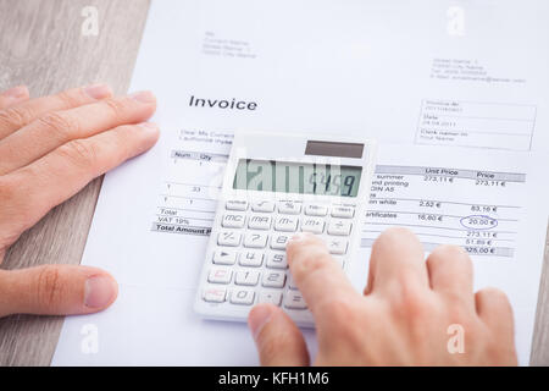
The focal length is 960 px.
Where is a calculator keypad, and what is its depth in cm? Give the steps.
Location: (266, 249)
Opposite edges: (203, 291), (353, 207)
Size in the image = sqrt((353 - 203)^2 + (291 - 207)^2) = 172 px
Real size ≈ 7.9 cm
Distance = focal length * real size / size in the image = 960 * 7.9 / 172 = 44.1 cm
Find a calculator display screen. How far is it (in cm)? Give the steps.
Location: (298, 177)
Opposite edges: (236, 174), (359, 181)
Size in the image = sqrt((359 - 236)^2 + (181 - 174)^2) = 123 px
Real size ≈ 5.8 cm
Distance = focal length * real size / size in the image = 960 * 5.8 / 123 = 45.3 cm
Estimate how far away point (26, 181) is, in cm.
45.7
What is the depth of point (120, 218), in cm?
46.5
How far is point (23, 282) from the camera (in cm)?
43.3
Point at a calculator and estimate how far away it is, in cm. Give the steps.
Location: (281, 213)
Opposite edges: (208, 315), (342, 137)
Size in the image = sqrt((342 - 208)^2 + (315 - 137)^2) = 223 px
Real size ≈ 10.4 cm
Distance = focal length * real size / size in the image = 960 * 10.4 / 223 = 44.8 cm
